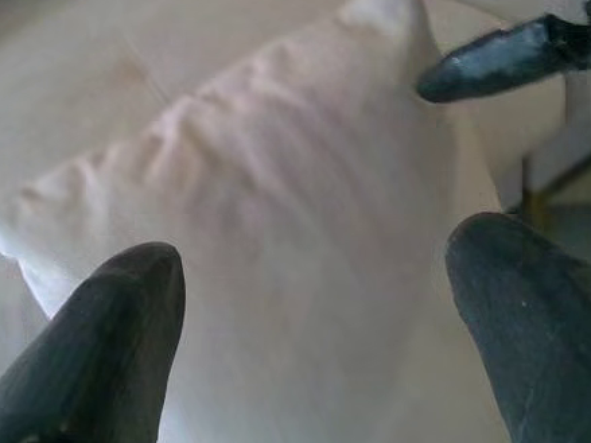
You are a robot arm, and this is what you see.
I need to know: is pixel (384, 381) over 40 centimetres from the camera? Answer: no
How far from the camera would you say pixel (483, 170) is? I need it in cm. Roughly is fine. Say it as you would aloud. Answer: thirty-three centimetres
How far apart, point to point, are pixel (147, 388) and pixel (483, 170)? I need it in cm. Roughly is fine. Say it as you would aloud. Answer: twenty-nine centimetres
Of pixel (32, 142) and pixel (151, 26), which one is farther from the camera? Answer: pixel (151, 26)
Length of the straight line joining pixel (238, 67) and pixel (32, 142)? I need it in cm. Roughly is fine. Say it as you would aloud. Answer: thirty-five centimetres
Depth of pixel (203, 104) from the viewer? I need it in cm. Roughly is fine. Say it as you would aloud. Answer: thirty centimetres
